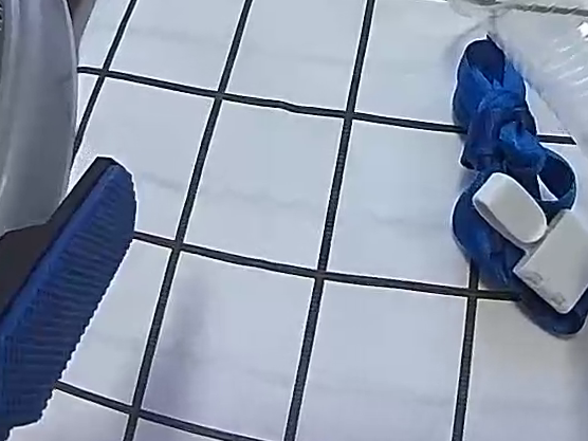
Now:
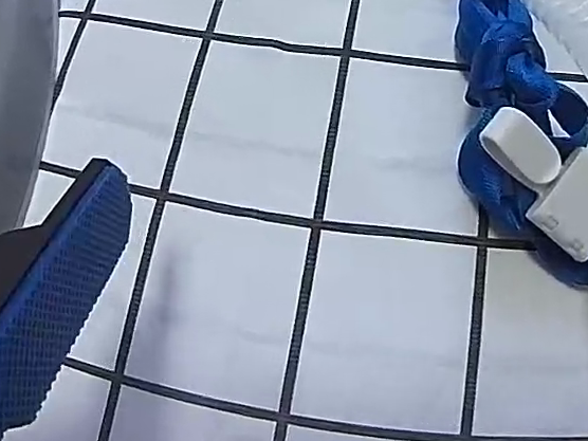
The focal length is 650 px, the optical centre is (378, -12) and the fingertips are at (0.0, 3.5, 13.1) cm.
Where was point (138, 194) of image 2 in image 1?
[151, 242]
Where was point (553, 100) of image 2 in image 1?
[542, 166]
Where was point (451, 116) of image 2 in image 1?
[446, 177]
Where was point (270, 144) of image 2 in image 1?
[277, 199]
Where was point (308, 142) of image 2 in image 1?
[312, 198]
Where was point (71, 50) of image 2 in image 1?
[89, 106]
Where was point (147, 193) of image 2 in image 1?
[161, 242]
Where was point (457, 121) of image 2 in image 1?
[453, 182]
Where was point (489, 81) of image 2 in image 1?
[482, 147]
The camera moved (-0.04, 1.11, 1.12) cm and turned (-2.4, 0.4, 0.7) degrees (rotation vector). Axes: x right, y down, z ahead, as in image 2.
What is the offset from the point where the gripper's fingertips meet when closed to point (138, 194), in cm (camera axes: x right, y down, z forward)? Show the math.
In image 1: (151, 242)
Lens distortion: too large to triangulate
Depth by eye ≈ 14.7 cm
Right of the camera ≈ -6.0 cm
Down from the camera ≈ 5.1 cm
Offset = (right, down, depth) - fingertips = (-6.0, 5.1, 14.7) - (0.0, 3.5, 13.1) = (-6.0, 1.6, 1.6) cm
Would closing now pinch that exact spot? no
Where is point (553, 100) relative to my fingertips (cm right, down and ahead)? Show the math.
In image 1: (542, 166)
Lens distortion: too large to triangulate
Depth by eye ≈ 13.9 cm
Right of the camera ≈ 3.9 cm
Down from the camera ≈ 2.5 cm
Offset = (right, down, depth) - fingertips = (3.9, 2.5, 13.9) - (0.0, 3.5, 13.1) = (3.9, -1.0, 0.8) cm
Would closing now pinch that exact spot? maybe
